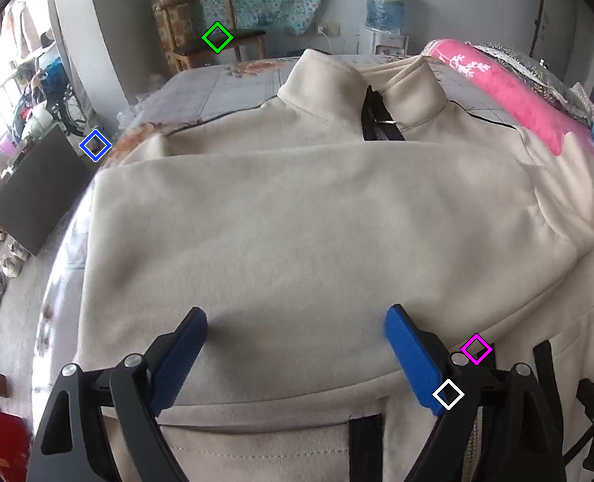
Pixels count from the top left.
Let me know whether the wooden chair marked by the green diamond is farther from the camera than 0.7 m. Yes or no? Yes.
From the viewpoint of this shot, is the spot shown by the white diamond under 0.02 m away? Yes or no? No.
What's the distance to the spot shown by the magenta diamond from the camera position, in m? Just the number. 0.094
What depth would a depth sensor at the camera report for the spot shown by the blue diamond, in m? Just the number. 1.104
